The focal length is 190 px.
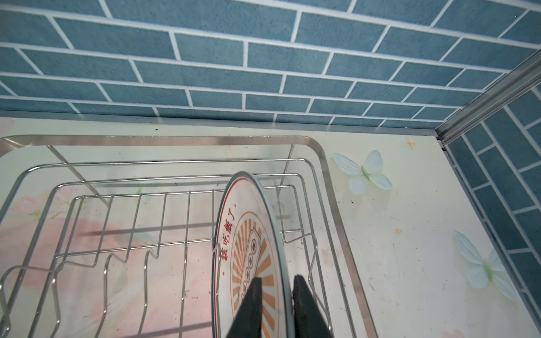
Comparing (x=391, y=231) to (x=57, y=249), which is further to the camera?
(x=391, y=231)

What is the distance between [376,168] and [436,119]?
0.229 meters

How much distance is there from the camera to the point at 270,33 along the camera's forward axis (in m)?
0.252

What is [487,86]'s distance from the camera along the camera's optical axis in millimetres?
371

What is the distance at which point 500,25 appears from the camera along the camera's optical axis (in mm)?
273

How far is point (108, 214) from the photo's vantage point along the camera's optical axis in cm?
25.3

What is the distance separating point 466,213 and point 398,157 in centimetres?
15.2

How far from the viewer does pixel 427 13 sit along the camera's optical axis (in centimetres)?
25.0

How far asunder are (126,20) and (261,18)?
160 millimetres

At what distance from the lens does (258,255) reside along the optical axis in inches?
5.32

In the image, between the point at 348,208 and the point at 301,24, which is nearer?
the point at 301,24

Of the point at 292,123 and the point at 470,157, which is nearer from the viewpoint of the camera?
the point at 292,123

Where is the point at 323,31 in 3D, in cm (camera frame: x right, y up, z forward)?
(6.4, 18.4, 25.6)

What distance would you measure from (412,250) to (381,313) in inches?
4.34

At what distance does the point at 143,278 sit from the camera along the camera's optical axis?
0.230 metres

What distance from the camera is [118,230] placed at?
0.812 feet

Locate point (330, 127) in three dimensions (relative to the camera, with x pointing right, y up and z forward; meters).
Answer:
(0.120, 0.101, 0.414)

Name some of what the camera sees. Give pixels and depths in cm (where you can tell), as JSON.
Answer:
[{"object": "sunburst plate", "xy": [248, 234], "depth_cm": 15.2}, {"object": "dish rack", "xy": [175, 139]}]
